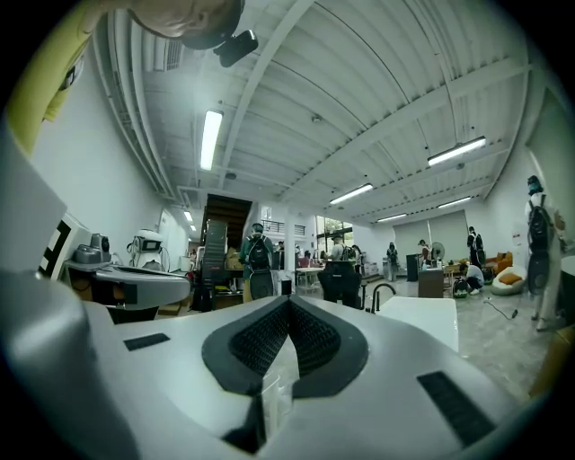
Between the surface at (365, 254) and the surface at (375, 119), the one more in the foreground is the surface at (375, 119).
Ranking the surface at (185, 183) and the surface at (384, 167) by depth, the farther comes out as the surface at (185, 183).
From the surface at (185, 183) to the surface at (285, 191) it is 2.61 m.
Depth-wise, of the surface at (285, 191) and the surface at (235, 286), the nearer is the surface at (235, 286).
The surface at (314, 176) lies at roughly 2.61 m from the camera.
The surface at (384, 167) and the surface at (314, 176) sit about 1.54 m from each other.
